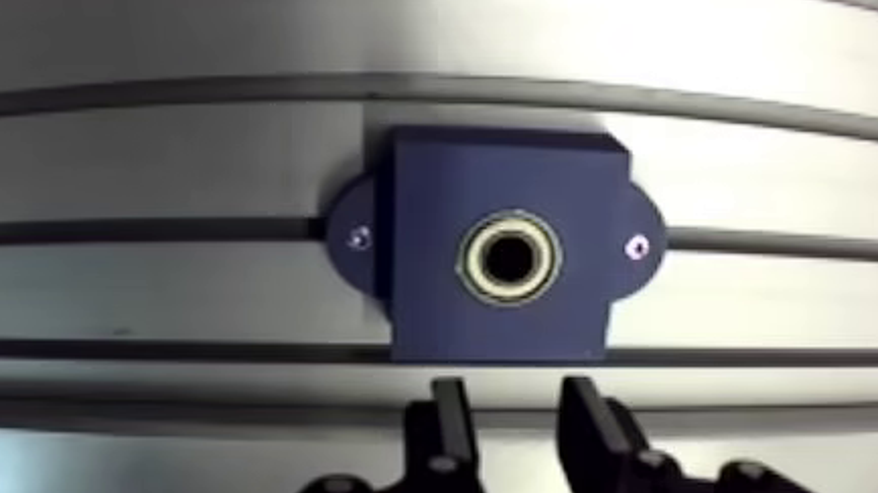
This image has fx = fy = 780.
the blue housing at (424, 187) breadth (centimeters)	7.8
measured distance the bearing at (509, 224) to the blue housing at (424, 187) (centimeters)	2.9
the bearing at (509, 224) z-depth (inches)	9.4
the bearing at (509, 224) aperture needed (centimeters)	3.2
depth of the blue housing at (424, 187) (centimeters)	23.6
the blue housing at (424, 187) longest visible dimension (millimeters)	120
